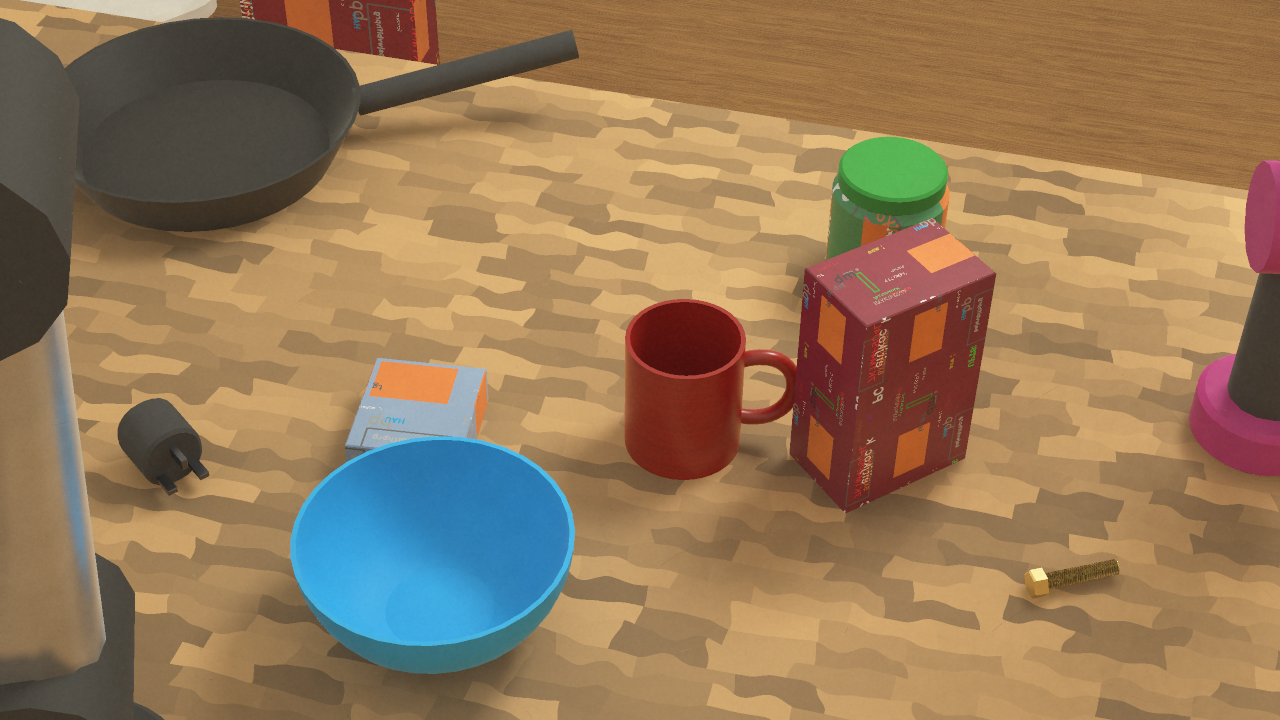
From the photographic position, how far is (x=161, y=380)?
1.300 meters

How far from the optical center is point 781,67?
2.987m

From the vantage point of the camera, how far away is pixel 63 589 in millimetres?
881

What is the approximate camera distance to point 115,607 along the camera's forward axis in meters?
0.970

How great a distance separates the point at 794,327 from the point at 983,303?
8.28 inches

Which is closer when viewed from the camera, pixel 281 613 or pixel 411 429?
pixel 281 613

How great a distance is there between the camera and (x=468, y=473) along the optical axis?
3.858ft

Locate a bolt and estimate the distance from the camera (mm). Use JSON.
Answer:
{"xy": [1068, 576], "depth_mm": 1164}

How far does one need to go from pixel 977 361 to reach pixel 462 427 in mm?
322

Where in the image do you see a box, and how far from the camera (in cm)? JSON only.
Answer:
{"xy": [889, 362], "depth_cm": 114.4}

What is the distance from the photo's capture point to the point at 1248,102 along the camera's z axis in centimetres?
292.8

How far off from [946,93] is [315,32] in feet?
3.076

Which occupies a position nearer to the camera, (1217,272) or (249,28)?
(1217,272)

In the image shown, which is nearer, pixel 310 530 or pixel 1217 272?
pixel 310 530

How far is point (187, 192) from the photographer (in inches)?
56.92

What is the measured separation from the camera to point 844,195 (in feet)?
4.343

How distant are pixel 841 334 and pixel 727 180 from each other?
0.355 m

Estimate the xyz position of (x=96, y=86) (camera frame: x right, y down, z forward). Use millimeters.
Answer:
(-420, -211, 1511)

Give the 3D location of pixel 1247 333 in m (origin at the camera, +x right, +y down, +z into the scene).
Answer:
(0.376, -0.016, 1.211)
